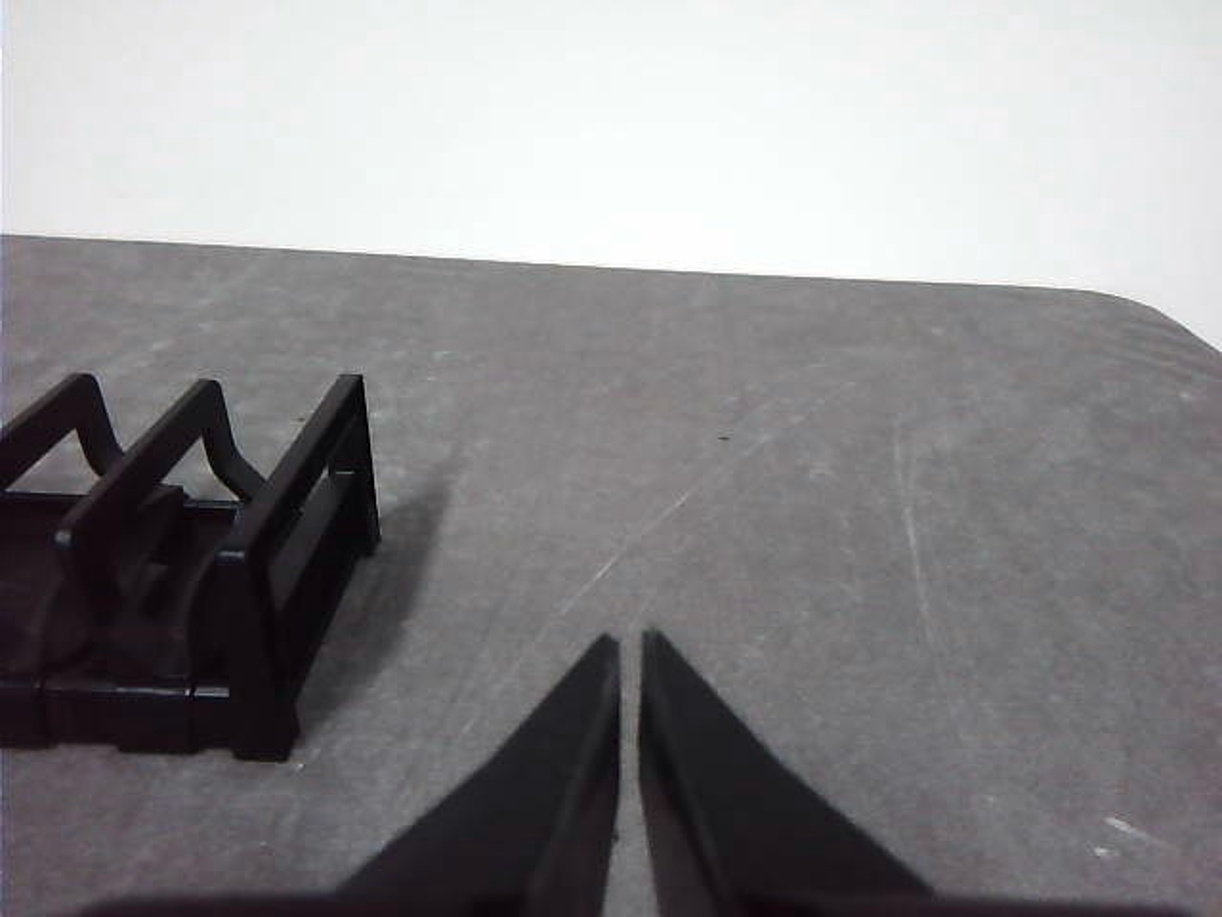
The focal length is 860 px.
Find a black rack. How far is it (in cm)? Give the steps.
Location: (184, 619)
Opposite edges: (189, 388), (189, 749)
Apparent size = 749 − 388 = 361 px
Actual size ≈ 12.6 cm
Depth = focal length × actual size / apparent size = 860 × 12.6 / 361 = 30.0 cm
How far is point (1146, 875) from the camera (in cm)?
24.9
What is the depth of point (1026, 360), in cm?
59.4
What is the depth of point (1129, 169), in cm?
67.9
